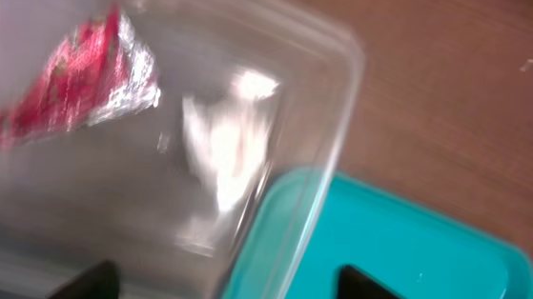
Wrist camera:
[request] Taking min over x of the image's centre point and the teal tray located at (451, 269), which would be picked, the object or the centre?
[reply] The centre.
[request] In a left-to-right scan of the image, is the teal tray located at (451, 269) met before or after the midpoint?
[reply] After.
